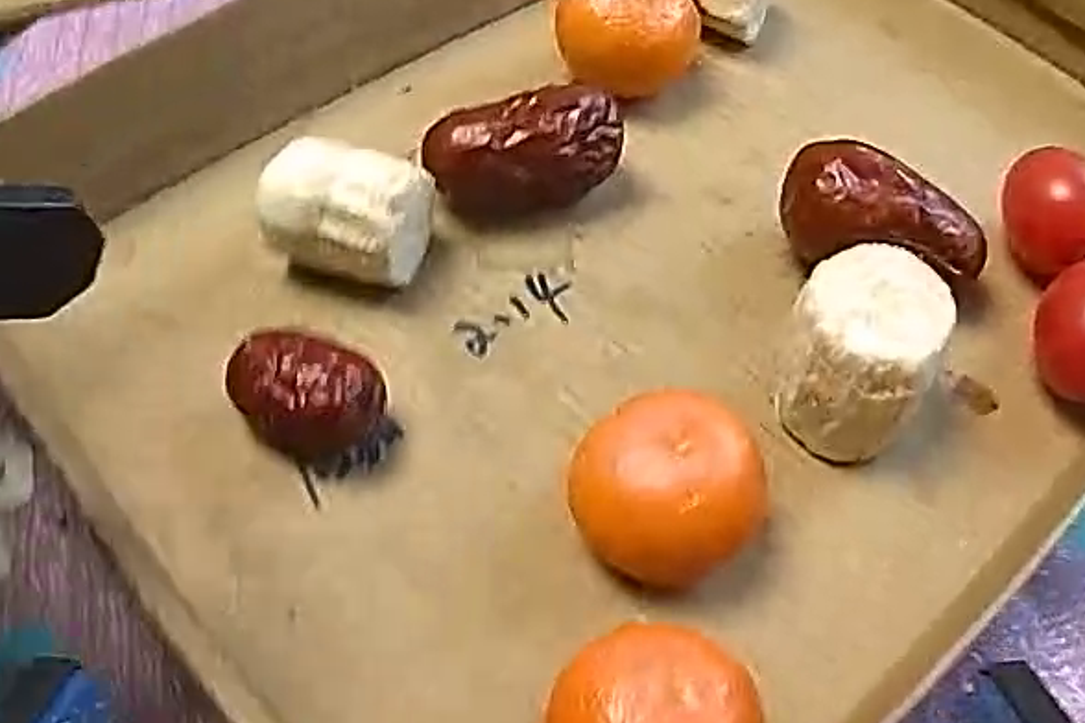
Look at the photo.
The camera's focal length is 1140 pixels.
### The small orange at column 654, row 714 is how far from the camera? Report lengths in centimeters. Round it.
16 cm

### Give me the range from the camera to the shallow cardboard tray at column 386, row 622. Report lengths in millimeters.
194 mm

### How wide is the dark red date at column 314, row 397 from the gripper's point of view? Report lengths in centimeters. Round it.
2 cm

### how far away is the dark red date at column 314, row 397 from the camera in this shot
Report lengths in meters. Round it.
0.20 m

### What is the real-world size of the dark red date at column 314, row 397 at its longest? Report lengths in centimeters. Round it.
3 cm

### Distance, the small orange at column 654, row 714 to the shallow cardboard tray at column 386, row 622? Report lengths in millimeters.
55 mm

